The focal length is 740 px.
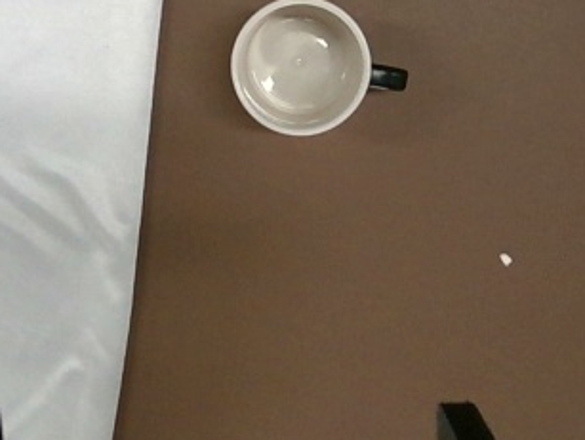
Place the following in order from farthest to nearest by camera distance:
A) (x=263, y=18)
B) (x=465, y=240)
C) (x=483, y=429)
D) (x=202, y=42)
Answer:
(x=465, y=240) → (x=202, y=42) → (x=263, y=18) → (x=483, y=429)

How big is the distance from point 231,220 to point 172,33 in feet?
0.52

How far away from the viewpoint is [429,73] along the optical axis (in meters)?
0.58

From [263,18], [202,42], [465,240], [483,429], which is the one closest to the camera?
[483,429]

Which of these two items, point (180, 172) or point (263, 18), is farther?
point (180, 172)

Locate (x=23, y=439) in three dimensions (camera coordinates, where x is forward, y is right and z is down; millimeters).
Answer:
(649, -233, 188)

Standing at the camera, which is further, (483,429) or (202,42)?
(202,42)

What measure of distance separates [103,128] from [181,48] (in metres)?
0.09

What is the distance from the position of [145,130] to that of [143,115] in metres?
0.01

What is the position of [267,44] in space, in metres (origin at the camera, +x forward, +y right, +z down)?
(0.565, -0.020, -0.137)

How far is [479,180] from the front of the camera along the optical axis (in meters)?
0.60

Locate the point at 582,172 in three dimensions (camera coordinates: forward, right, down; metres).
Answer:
(0.597, 0.232, -0.039)

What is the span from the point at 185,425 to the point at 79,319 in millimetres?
130

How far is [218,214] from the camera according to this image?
60.5cm

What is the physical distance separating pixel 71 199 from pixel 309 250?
20.0cm

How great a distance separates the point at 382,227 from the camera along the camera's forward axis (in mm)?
608

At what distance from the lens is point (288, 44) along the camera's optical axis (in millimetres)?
570

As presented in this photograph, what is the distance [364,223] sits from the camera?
607 mm

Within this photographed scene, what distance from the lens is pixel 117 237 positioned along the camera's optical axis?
23.90 inches

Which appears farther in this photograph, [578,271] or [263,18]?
[578,271]

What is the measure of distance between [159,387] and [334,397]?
14.9cm

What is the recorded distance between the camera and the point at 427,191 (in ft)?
1.97

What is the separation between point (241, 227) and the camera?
60.8 centimetres
